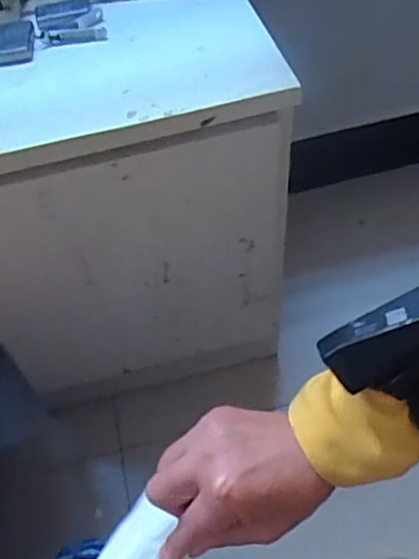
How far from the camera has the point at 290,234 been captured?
1.047m

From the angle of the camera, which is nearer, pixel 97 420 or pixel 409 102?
pixel 97 420

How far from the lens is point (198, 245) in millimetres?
613

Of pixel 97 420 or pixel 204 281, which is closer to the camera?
pixel 204 281

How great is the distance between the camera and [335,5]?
0.722 metres

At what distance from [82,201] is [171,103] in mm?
121

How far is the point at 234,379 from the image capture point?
910 mm

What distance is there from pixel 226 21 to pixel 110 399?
1.869ft

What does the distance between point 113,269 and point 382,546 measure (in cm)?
46.7

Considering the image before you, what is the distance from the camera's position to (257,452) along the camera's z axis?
0.350m

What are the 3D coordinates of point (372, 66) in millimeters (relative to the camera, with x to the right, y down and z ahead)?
(252, -330, 887)

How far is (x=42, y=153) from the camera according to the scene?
1.543 feet

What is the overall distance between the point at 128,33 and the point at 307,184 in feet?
2.015

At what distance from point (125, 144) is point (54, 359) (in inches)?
13.25

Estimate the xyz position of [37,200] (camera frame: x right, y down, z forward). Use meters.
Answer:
(-0.155, -0.071, 0.508)

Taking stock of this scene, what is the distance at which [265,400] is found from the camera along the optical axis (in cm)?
91.2

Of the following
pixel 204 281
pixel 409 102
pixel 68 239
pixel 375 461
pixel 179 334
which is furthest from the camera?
pixel 409 102

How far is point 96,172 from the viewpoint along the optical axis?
0.502 m

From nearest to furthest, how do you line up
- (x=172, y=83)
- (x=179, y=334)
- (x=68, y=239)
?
(x=172, y=83) → (x=68, y=239) → (x=179, y=334)

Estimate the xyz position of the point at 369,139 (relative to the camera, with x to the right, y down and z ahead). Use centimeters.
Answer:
(29.6, -26.0, 106.3)

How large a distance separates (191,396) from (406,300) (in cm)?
61.1

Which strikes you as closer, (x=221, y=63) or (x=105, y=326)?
(x=221, y=63)

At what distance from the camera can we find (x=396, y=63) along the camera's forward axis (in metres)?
0.900
